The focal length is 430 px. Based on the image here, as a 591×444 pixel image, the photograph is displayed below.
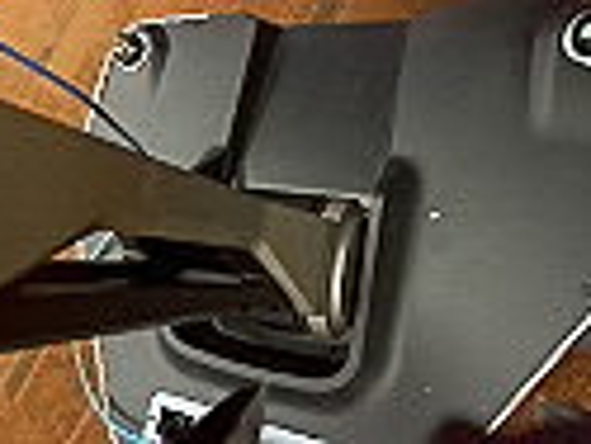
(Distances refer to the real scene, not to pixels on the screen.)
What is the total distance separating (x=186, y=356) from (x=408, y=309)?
247mm

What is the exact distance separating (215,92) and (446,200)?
310 millimetres

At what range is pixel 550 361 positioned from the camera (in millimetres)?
326

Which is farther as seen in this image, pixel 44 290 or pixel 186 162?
pixel 186 162

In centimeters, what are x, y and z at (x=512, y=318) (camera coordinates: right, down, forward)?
(18.3, 8.2, 34.4)

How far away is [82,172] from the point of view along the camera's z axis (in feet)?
0.553

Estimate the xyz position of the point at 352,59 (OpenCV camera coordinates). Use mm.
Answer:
(67, -191, 495)

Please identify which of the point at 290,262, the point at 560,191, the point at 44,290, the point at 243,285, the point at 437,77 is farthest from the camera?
the point at 437,77

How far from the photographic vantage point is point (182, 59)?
1.828 feet

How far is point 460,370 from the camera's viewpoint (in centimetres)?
34.8

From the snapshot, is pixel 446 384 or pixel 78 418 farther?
pixel 78 418

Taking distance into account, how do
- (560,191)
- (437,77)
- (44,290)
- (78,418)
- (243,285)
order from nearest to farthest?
(44,290), (243,285), (560,191), (437,77), (78,418)

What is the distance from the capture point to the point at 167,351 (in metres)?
0.494

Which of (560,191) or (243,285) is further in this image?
(560,191)

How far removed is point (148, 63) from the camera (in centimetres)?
56.9

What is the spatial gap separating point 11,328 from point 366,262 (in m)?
0.270

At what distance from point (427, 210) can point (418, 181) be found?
30 mm

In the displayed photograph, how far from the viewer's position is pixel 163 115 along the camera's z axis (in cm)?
54.7

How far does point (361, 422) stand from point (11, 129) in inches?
13.14

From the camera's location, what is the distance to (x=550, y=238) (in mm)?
343

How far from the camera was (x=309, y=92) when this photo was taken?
0.504 meters

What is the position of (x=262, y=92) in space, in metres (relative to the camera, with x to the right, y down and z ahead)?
(-0.039, -0.159, 0.526)

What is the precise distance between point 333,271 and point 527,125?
22.3 centimetres
